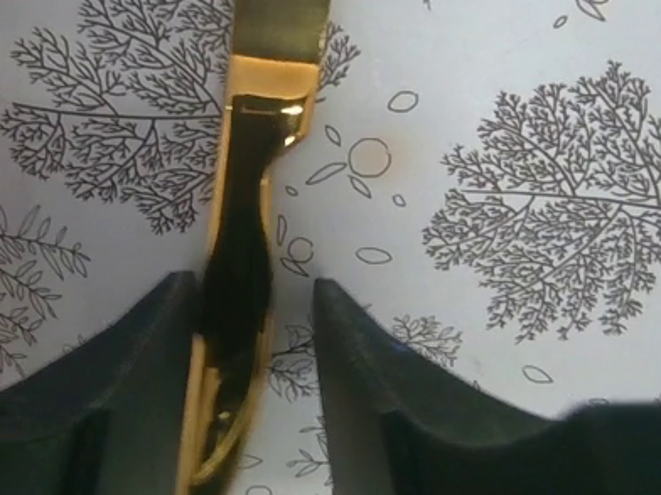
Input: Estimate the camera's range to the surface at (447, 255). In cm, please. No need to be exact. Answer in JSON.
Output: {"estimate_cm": 15}
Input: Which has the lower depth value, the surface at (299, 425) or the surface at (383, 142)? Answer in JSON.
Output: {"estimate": "surface at (383, 142)"}
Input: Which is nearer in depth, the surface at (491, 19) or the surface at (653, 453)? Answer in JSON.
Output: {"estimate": "surface at (653, 453)"}
